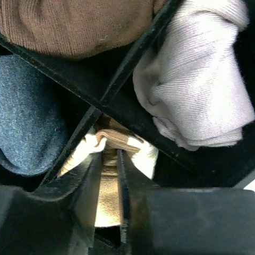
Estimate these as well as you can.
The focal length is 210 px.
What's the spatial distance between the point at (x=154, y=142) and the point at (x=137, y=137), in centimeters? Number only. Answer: 1
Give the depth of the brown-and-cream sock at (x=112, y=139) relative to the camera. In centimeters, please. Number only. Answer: 13
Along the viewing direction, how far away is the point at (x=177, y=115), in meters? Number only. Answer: 0.12
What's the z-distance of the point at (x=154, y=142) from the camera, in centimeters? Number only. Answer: 13
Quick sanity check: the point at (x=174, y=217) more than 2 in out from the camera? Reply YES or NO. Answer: NO.
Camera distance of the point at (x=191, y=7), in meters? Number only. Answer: 0.10
